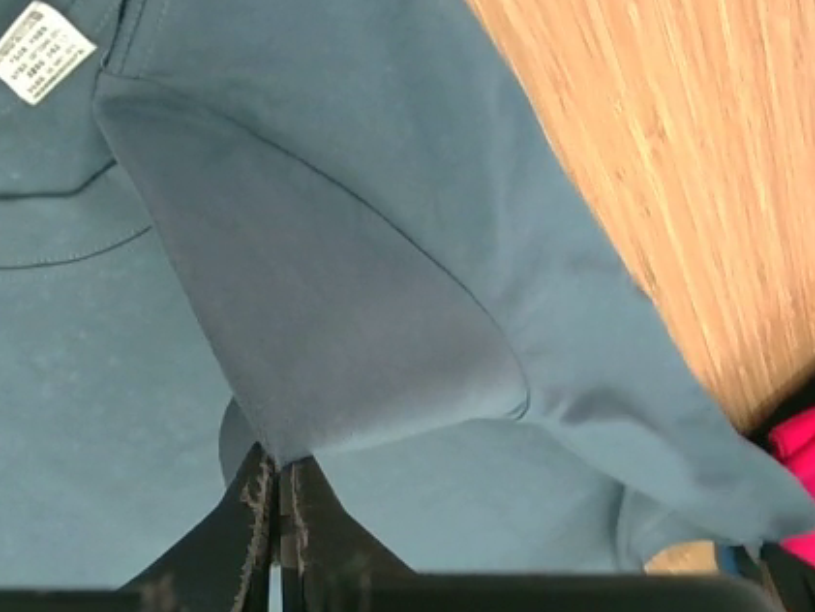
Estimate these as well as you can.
How wide is the white care label, so I know how far to open the claw? Use metres. Just the number.
Answer:
0.026
What's the range from the camera to the white care label? Use metres. Just the number.
Answer:
0.221
